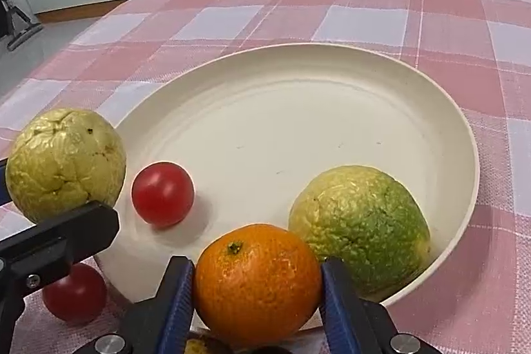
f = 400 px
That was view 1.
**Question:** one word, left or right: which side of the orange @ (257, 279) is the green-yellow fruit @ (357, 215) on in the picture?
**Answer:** right

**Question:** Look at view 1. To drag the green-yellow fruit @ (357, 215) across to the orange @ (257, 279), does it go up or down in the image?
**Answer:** down

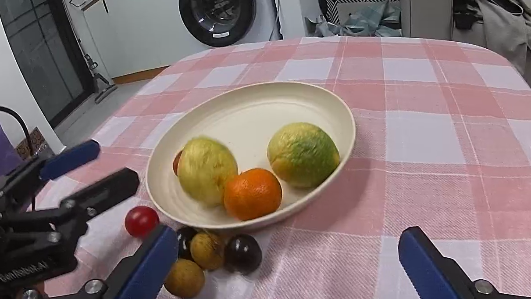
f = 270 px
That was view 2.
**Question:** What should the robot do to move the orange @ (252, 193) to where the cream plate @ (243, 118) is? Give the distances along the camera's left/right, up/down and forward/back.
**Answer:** 3 cm left; 7 cm up; 13 cm forward

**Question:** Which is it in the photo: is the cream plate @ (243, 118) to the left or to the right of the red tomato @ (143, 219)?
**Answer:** right

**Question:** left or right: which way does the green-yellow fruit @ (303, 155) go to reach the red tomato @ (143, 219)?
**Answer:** left

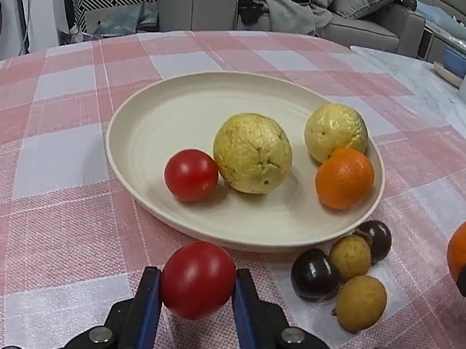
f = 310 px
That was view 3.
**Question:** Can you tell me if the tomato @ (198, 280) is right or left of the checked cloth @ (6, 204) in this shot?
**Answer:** right

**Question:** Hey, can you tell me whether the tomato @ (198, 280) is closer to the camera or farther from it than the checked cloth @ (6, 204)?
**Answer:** closer

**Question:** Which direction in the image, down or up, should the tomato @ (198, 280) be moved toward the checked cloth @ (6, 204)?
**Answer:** up

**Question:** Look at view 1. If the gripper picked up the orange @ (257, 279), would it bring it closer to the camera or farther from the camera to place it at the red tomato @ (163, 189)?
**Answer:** farther

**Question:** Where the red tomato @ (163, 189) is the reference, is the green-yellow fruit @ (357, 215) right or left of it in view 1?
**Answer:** right

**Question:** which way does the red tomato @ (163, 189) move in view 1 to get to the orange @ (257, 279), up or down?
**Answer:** down

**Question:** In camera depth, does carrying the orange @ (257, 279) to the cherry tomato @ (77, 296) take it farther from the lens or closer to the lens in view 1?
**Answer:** farther

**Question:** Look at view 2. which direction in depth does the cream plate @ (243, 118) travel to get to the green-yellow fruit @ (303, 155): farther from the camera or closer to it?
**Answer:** closer

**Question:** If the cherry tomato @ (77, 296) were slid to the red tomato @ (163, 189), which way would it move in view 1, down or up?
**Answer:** up

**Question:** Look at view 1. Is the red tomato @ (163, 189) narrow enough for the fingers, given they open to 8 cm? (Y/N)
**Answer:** Y

